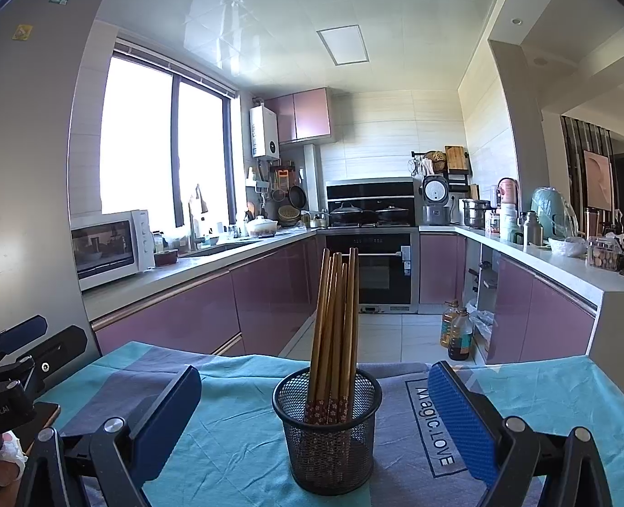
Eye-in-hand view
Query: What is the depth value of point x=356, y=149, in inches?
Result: 111.2 in
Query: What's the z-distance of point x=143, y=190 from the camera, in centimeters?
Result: 149.8 cm
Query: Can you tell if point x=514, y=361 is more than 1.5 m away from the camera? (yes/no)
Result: No
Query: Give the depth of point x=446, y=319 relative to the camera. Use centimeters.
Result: 170.8 cm
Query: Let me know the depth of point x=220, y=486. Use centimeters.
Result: 18.5 cm
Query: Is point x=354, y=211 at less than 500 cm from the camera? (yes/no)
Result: Yes
